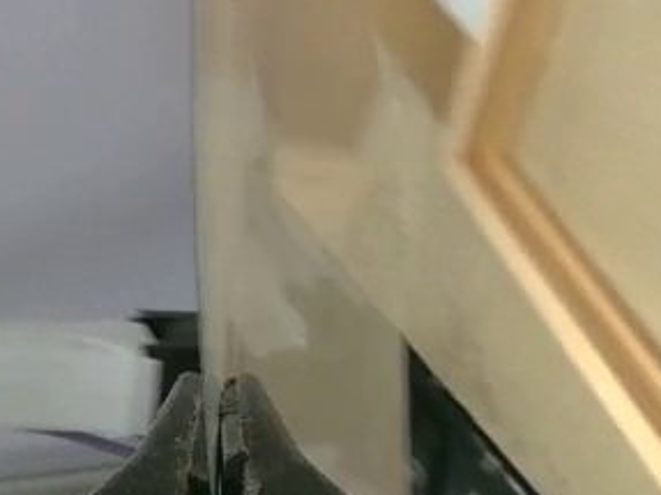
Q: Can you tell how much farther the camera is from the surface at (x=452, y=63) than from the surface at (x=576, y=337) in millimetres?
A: 115
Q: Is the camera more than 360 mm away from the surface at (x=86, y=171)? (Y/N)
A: Y
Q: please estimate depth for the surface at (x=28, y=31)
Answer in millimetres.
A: 751
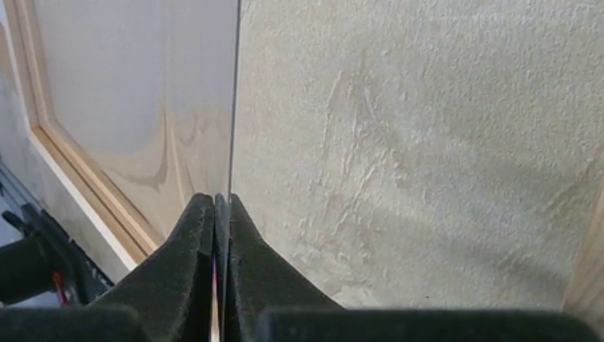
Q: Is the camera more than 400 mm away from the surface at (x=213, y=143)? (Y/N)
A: N
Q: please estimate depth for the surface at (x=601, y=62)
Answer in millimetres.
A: 114
